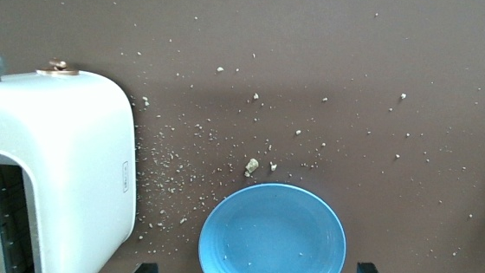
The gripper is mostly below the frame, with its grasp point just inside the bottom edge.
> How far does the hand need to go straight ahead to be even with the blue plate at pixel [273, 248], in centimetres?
Roughly 29.8 centimetres
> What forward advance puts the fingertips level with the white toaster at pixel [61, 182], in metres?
Roughly 0.119 metres
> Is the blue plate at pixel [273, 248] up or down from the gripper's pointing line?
Down
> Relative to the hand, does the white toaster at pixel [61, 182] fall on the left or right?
Left
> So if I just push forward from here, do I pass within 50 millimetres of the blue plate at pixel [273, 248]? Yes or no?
No
